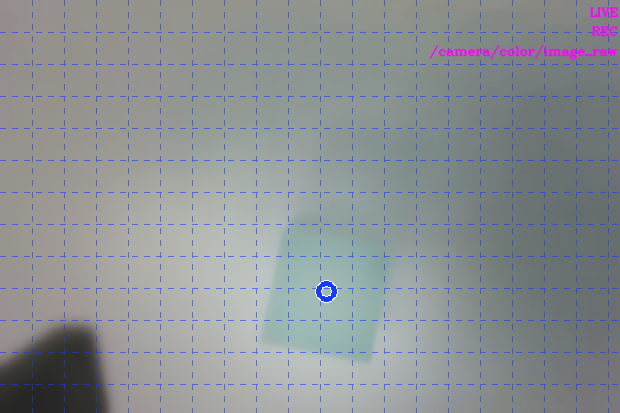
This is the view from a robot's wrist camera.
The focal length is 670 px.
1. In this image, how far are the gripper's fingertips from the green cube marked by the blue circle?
approx. 0.119 meters
